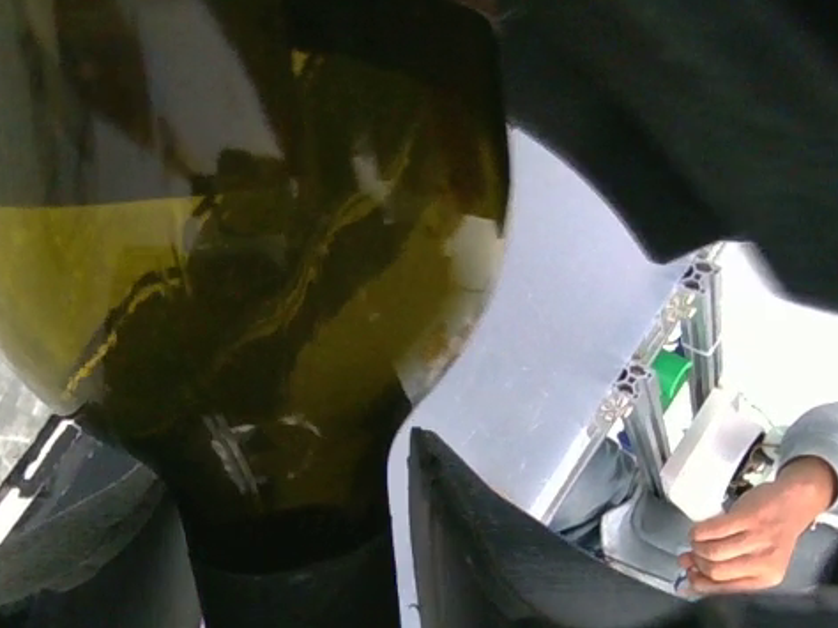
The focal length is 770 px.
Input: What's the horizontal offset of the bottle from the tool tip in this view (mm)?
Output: 7 millimeters left.
